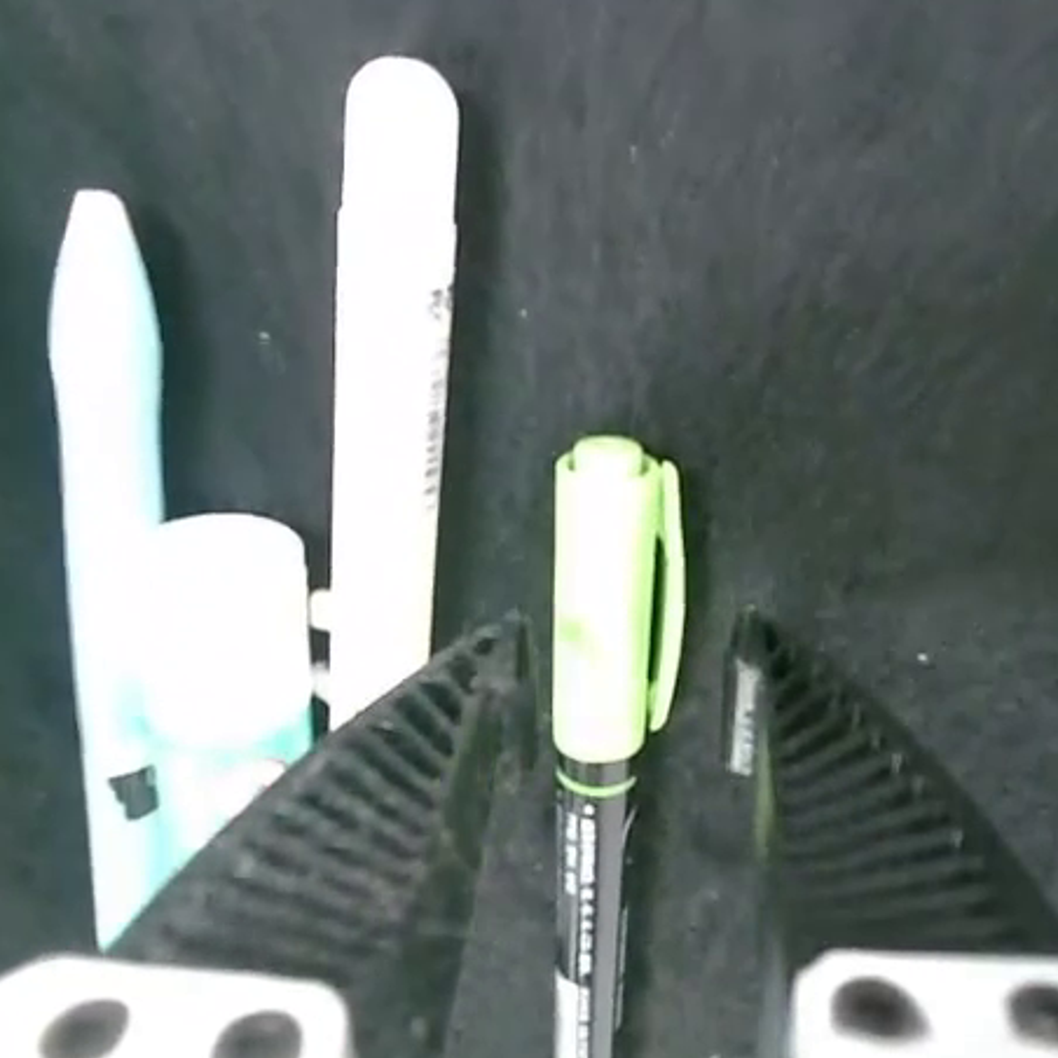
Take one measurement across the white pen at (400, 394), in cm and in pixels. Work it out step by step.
Real size ≈ 1.3 cm
Edge pixels: (336, 392), (446, 396)
Apparent size = √((446 - 336)² + (396 - 392)²) = 110 px
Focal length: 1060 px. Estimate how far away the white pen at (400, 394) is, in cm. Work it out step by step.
Distance = focal length × real size / apparent size = 1060 × 1.3 / 110 = 12.5 cm
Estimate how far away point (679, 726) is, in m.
0.148
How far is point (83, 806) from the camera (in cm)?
15.8
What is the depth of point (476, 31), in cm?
11.3
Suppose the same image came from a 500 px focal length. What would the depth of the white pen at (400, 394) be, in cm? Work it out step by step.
Distance = focal length × real size / apparent size = 500 × 1.3 / 110 = 5.9 cm
